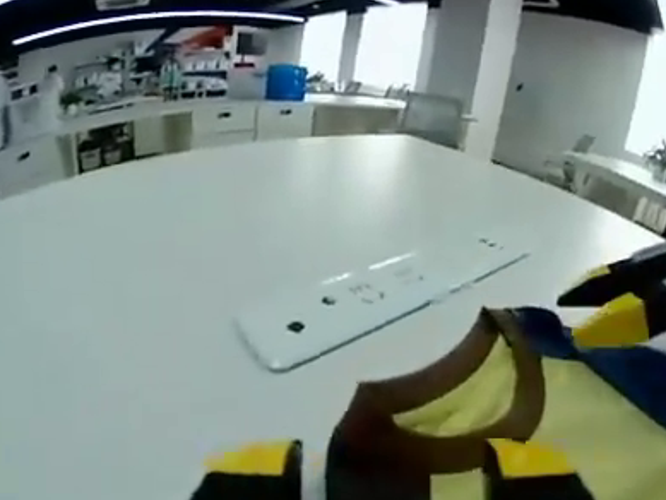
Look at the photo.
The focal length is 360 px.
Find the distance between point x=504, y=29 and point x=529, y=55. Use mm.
835 mm
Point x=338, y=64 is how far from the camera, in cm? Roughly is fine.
600 cm
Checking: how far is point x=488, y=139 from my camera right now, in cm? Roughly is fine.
412 cm
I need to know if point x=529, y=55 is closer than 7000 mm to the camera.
yes
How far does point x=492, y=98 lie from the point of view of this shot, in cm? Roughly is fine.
384 cm
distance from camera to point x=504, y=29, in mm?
3438 mm
